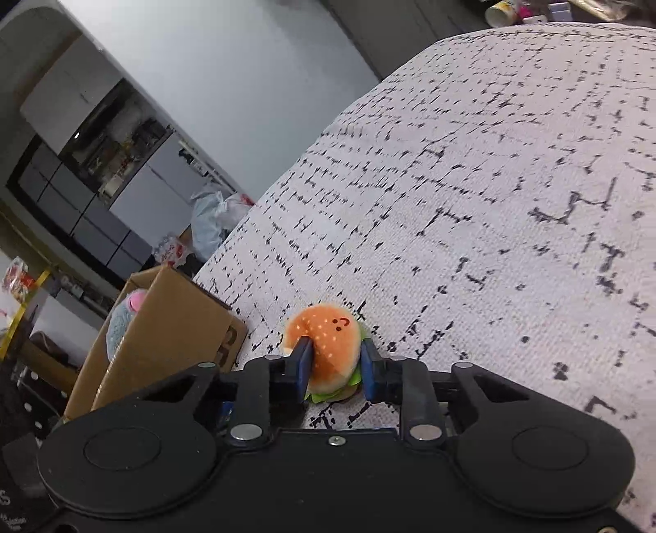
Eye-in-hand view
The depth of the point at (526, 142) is 17 cm.
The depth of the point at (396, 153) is 27 cm.
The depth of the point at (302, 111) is 126 cm.
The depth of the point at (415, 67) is 40 cm.
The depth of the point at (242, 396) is 7 cm.
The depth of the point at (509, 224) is 15 cm.
